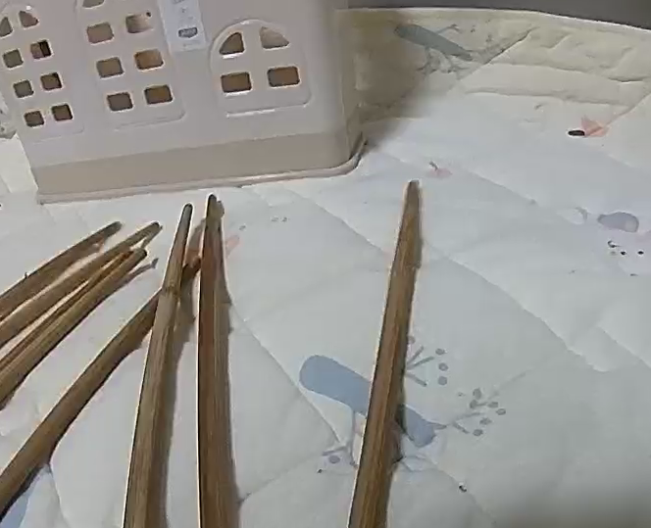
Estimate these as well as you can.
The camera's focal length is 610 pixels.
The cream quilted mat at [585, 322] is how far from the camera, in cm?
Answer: 18.3 cm.
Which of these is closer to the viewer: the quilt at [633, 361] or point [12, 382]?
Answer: The quilt at [633, 361].
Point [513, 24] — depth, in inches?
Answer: 13.3 in.
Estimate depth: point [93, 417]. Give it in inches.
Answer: 6.8 in.
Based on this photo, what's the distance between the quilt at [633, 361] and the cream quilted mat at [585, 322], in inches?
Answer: 0.9 in.
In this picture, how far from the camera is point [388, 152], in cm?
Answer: 31.4 cm.
